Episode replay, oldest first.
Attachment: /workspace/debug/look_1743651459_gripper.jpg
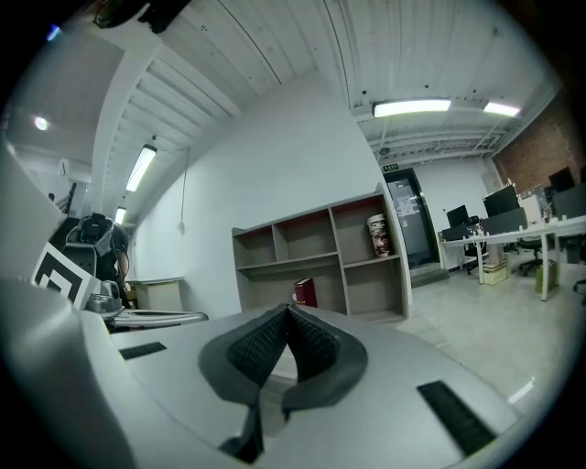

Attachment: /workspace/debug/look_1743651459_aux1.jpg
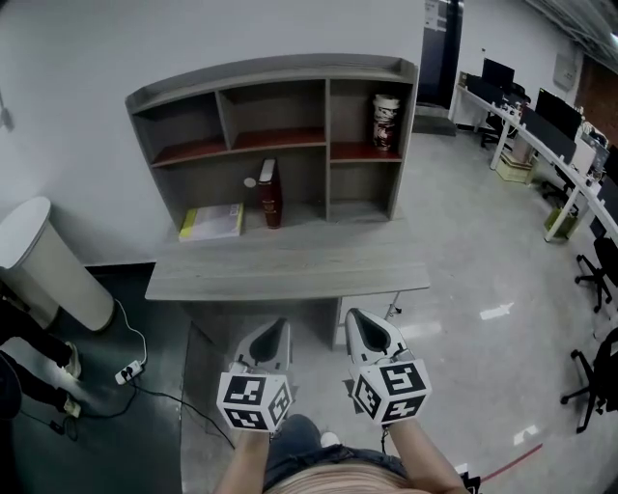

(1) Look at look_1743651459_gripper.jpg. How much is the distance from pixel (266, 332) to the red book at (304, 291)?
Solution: Approximately 22 in.
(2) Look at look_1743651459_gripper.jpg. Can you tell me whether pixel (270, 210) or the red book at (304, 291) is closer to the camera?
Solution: The red book at (304, 291).
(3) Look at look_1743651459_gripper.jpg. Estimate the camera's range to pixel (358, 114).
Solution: Approximately 57 in.
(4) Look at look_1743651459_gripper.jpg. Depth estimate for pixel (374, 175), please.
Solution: Approximately 26 in.
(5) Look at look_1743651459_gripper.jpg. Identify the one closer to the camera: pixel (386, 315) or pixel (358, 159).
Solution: Pixel (386, 315).
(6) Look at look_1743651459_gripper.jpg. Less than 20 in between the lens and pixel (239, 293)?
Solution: No.
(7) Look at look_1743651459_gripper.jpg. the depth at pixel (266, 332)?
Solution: Approximately 3 in.
